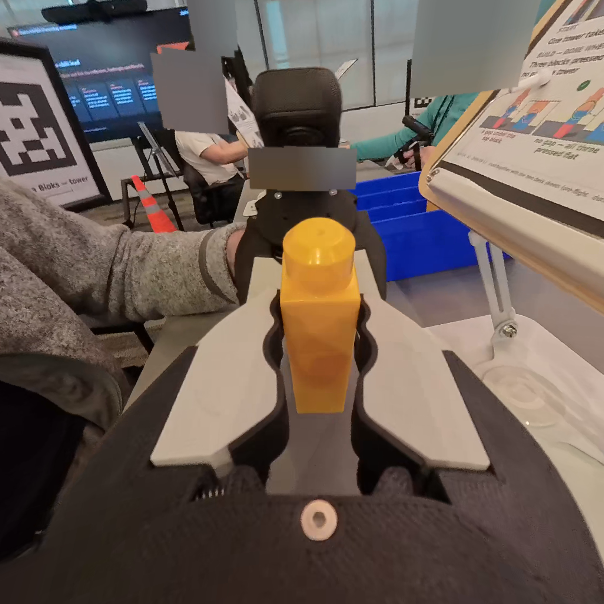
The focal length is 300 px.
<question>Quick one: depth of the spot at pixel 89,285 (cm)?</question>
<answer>38.8 cm</answer>
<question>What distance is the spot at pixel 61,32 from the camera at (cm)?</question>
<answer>308.5 cm</answer>
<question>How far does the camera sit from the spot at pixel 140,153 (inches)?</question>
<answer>139.2 in</answer>
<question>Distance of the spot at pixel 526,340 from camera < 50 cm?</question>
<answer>Yes</answer>
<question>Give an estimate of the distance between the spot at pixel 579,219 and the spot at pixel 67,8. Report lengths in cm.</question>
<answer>444.2 cm</answer>
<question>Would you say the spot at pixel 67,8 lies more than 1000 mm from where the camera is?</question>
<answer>Yes</answer>
